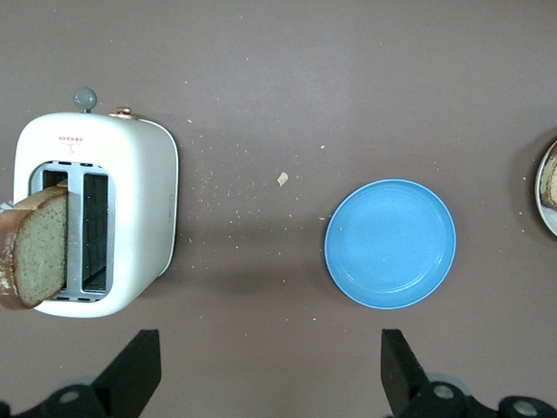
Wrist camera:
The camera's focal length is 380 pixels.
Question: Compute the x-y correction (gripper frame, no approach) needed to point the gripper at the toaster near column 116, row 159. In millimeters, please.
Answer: 176mm left, then 79mm up

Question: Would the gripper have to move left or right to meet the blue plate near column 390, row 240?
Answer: right

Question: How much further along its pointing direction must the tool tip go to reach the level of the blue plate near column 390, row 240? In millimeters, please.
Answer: 408mm

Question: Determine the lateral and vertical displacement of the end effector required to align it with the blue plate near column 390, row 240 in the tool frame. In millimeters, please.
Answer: 155mm right, then 42mm down

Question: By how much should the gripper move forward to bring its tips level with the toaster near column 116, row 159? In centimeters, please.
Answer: 23.1cm

